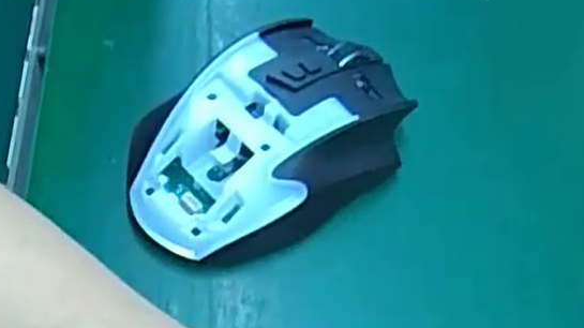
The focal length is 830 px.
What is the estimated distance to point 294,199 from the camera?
11.22 inches

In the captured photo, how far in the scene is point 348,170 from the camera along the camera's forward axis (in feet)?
0.969

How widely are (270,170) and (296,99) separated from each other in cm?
2.9

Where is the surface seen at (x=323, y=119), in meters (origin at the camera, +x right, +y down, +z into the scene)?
(0.010, -0.016, 0.290)

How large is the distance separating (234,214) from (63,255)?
0.074m

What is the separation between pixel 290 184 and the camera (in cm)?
28.3

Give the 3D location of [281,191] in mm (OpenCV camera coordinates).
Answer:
(-4, 9, 283)

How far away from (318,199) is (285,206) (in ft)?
0.046

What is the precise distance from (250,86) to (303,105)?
2.0 cm

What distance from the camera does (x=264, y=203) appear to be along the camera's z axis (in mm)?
282

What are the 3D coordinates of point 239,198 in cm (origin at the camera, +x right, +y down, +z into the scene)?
(-1.8, 1.2, 28.1)

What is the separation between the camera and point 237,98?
0.293 meters

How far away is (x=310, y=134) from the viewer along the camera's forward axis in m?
0.284

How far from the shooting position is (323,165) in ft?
0.943

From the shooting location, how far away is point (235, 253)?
0.935ft

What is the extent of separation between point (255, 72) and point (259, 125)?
0.021 meters

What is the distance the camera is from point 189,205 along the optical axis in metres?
0.295
